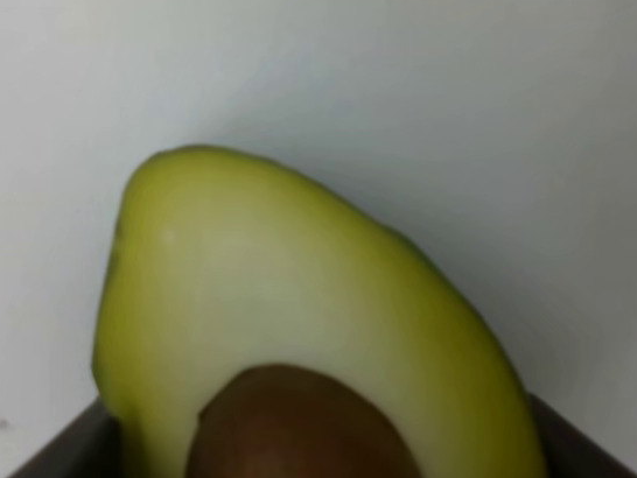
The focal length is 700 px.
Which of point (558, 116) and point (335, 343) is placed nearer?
point (335, 343)

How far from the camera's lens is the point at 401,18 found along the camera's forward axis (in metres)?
0.12

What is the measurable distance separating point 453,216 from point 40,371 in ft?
0.27

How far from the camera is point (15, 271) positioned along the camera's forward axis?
0.413ft

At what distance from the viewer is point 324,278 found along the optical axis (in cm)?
8.8

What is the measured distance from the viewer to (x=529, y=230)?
0.13m

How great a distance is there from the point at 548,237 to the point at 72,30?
89mm

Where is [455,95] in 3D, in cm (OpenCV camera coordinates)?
(2.3, -2.4, 12.1)

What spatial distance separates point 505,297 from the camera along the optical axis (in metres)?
0.13

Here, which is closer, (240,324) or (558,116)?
(240,324)

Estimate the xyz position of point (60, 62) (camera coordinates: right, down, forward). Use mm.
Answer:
(-43, -29, 117)

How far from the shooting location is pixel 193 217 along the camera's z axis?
0.299 feet

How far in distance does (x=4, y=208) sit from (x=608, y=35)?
10.7 centimetres

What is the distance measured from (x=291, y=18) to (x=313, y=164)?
0.02m

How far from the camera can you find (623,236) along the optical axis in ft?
0.42

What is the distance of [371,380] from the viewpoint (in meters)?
0.09

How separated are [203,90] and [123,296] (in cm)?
4.1

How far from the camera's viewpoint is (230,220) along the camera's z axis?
0.09m

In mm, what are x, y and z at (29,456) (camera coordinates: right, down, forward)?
(-41, 31, 99)

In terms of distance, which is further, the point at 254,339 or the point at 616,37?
the point at 616,37
